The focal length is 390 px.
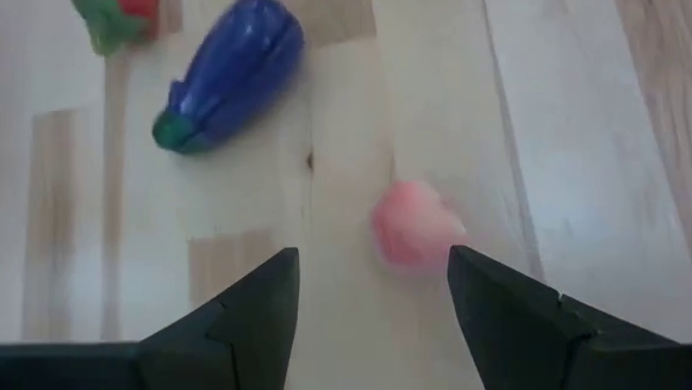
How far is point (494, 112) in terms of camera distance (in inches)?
5.74

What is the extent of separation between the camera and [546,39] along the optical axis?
147 mm

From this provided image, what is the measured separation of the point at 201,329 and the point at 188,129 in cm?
10.4

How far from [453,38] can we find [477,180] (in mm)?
58

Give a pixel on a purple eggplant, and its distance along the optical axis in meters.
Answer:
[231, 73], 0.141 meters

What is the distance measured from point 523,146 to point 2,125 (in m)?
0.250

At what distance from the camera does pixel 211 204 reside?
16.4 centimetres

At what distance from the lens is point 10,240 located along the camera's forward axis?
18.3 centimetres

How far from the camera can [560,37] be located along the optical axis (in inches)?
5.74

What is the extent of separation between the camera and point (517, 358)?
0.240 ft

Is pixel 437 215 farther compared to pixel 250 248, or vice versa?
pixel 250 248

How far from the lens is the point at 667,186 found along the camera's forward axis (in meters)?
0.130

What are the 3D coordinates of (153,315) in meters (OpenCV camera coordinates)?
(-0.081, 0.050, 0.160)

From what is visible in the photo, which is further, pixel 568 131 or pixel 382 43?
pixel 382 43

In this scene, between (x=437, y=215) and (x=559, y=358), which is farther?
(x=437, y=215)

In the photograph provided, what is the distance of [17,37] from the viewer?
0.206m

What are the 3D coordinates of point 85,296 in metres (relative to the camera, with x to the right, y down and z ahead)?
(-0.116, 0.045, 0.169)

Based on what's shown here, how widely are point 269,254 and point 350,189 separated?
41 mm
